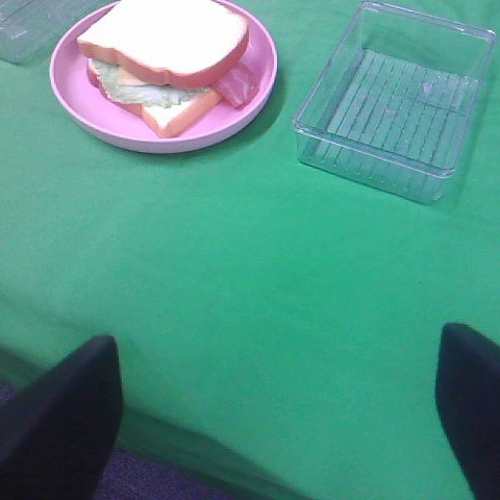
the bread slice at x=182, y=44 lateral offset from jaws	left by 7.0 cm
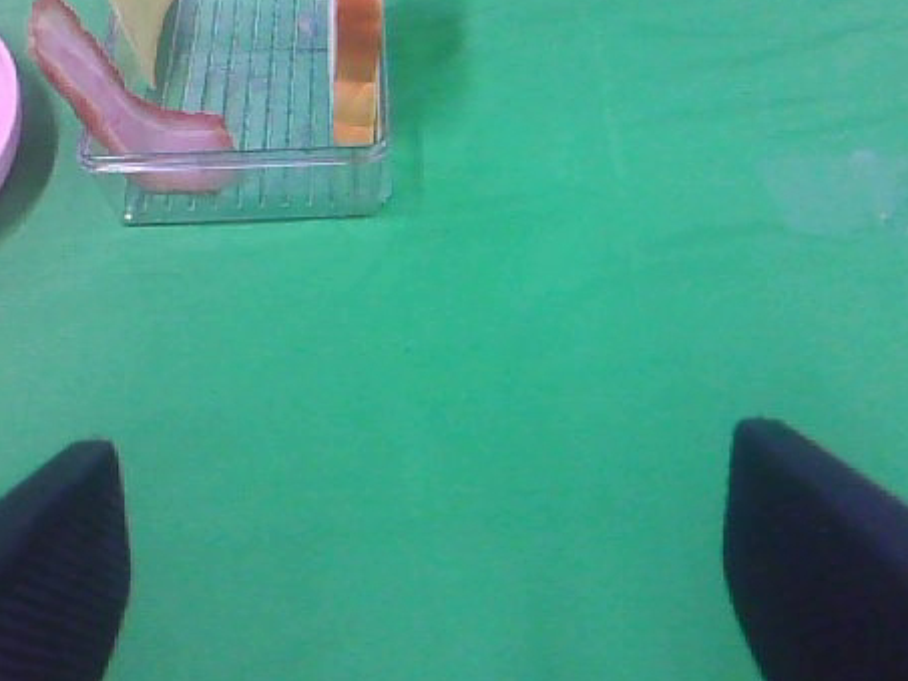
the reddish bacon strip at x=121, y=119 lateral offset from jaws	left by 12.2 cm
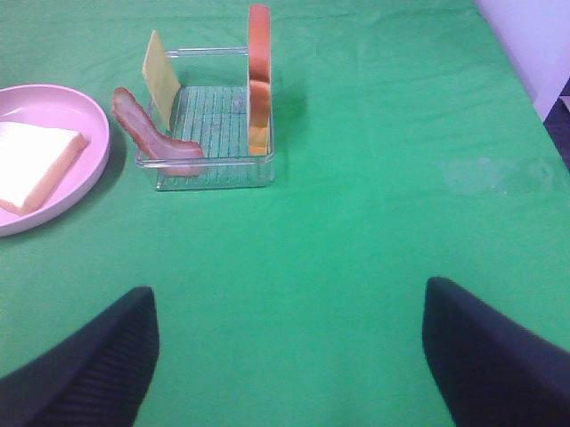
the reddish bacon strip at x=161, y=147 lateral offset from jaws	left by 11.7 cm
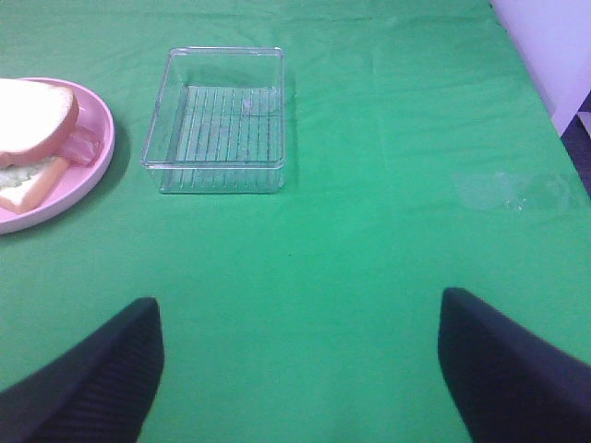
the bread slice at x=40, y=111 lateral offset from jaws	left by 23.8 cm
